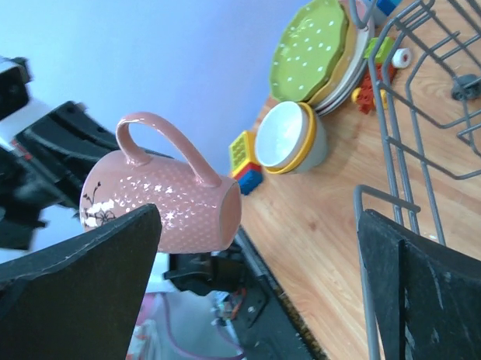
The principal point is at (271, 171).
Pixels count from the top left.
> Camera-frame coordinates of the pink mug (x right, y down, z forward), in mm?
[-97, 4, 238]
